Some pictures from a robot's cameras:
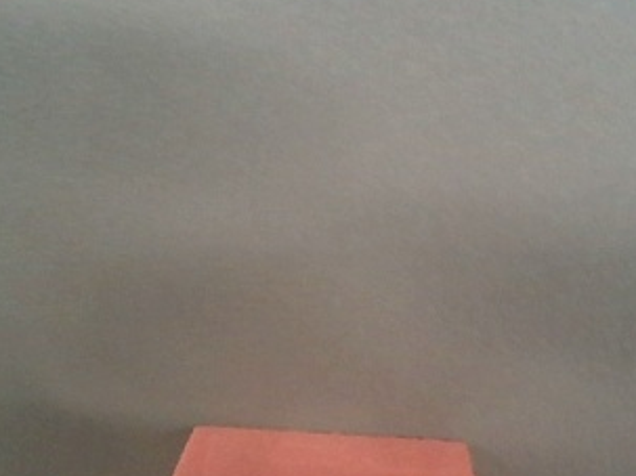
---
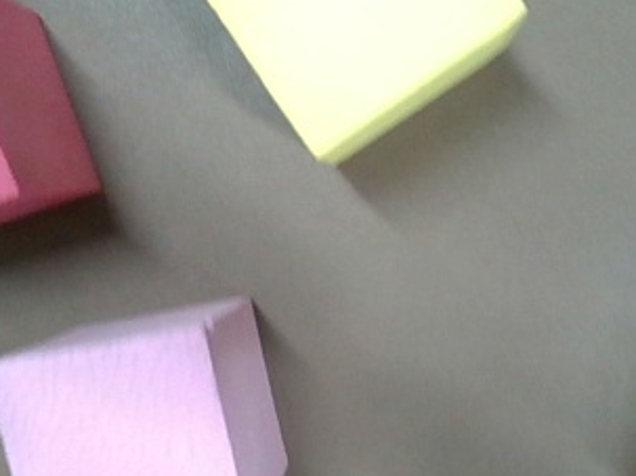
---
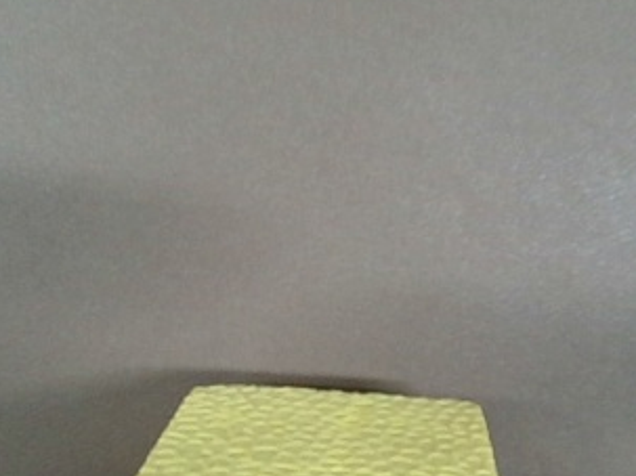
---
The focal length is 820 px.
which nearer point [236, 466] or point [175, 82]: Point [236, 466].
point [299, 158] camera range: 19 cm.
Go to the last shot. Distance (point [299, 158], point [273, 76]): 2 cm.
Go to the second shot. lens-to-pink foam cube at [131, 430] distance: 21 cm.
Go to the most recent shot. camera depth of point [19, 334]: 18 cm.
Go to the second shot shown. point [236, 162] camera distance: 27 cm.
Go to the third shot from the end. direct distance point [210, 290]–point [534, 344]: 6 cm.
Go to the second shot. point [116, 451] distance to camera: 21 cm.
